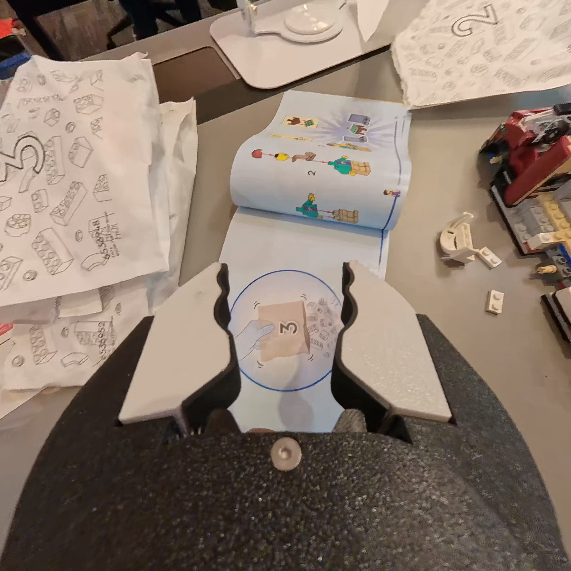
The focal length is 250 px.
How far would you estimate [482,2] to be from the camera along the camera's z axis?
0.873 feet

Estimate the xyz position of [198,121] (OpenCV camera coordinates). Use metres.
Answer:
(-0.092, -0.174, 0.268)

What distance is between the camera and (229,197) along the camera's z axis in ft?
0.754

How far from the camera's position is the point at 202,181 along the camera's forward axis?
23.8 cm

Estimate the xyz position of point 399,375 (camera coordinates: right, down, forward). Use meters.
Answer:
(0.031, 0.025, 0.069)

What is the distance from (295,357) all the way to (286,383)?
0.018 metres

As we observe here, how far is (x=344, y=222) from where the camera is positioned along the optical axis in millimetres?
194

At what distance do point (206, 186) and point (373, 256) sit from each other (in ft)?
0.534

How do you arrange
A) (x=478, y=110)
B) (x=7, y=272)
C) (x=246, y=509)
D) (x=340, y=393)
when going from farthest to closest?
1. (x=478, y=110)
2. (x=7, y=272)
3. (x=340, y=393)
4. (x=246, y=509)

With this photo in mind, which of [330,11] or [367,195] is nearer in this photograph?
[367,195]

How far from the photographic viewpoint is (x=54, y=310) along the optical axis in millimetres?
166

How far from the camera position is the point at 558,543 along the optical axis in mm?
42

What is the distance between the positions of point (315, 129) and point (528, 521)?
0.274 meters

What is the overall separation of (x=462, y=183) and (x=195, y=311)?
9.80 inches

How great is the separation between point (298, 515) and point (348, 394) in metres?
0.034

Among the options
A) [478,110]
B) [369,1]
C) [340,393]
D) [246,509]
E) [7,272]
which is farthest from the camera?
[369,1]

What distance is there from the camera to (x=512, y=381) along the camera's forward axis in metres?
0.162

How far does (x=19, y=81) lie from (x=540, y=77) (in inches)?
17.49

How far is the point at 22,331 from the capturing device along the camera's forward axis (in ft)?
0.587

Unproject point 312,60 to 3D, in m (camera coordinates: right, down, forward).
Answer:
(0.032, -0.260, 0.287)

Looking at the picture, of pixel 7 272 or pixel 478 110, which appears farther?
pixel 478 110

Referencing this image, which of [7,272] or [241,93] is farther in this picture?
[241,93]

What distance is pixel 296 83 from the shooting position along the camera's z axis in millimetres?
281
